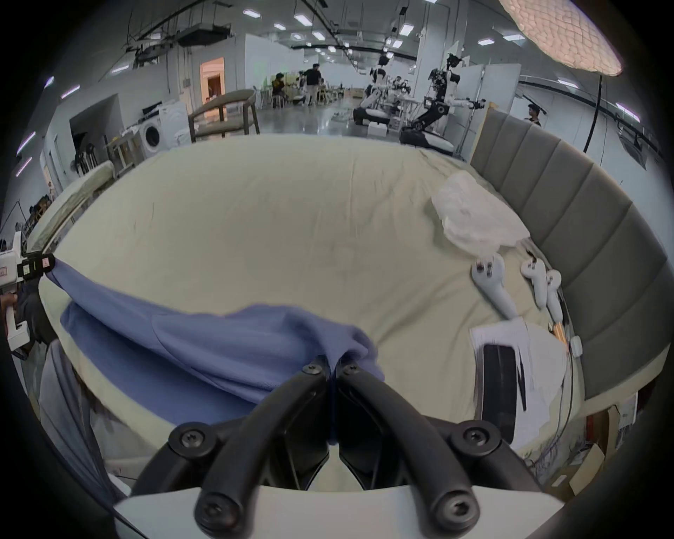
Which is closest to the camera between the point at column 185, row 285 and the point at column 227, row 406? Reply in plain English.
The point at column 227, row 406 is in front.
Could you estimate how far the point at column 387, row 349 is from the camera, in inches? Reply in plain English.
Its depth is about 9.3 inches.
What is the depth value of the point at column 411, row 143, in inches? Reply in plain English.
78.1 inches, roughly.
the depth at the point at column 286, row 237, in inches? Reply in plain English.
Looks like 13.6 inches.
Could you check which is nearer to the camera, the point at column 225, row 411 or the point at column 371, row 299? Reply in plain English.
The point at column 225, row 411 is closer to the camera.
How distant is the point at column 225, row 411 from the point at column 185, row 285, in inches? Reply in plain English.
My estimate is 8.3 inches.
